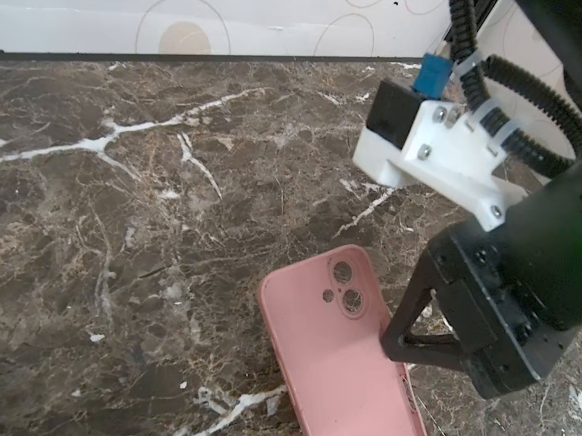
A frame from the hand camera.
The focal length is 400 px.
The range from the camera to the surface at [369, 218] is 15in.
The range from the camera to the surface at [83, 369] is 9in.
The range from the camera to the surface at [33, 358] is 9in.
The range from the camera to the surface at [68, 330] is 9in.
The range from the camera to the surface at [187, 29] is 18in.
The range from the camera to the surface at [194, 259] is 11in.
